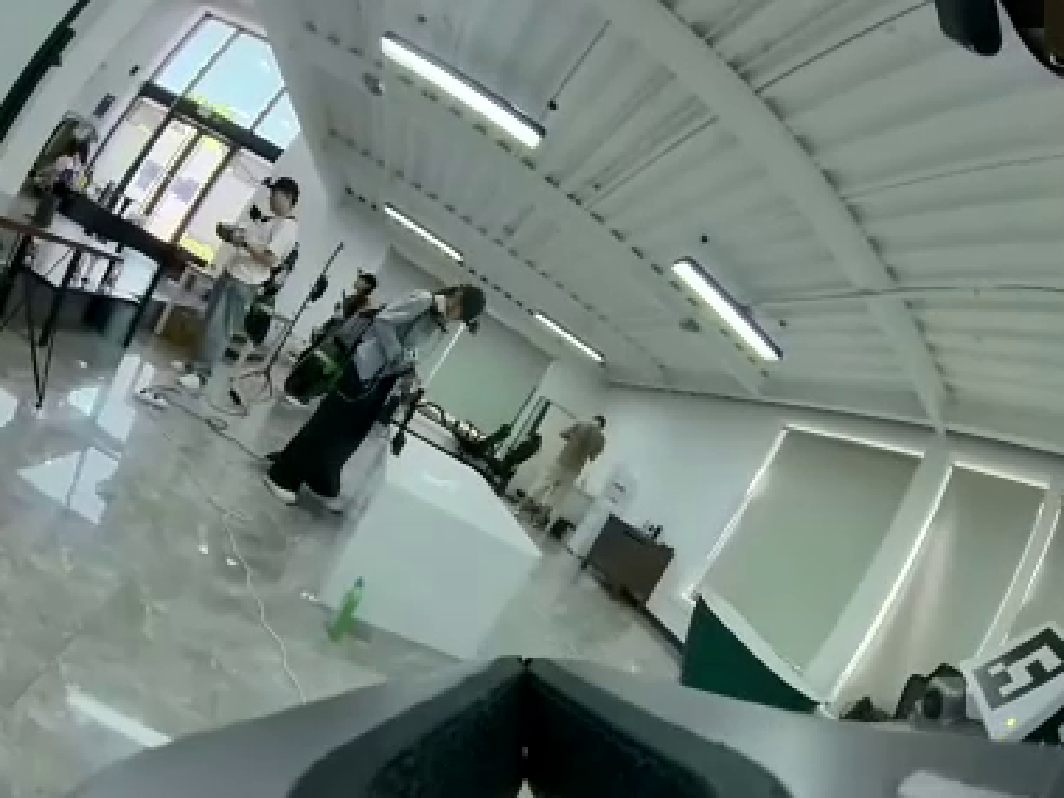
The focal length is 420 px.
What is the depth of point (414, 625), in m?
1.604
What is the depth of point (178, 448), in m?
1.828
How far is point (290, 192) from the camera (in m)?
2.738
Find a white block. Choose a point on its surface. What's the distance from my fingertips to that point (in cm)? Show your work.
Where the fingertips would meet: pixel (546, 653), depth ≈ 11.0 cm
White block: pixel (425, 560), depth ≈ 156.7 cm
Forward = object depth − fingertip depth = 156.7 − 11.0 = 145.7 cm
Right of the fingertips ≈ -36.0 cm
Down from the fingertips ≈ 33.6 cm
Distance = √(forward² + right² + down²) = √(145.7² + (-36.0)² + 33.6²) = 153.8 cm
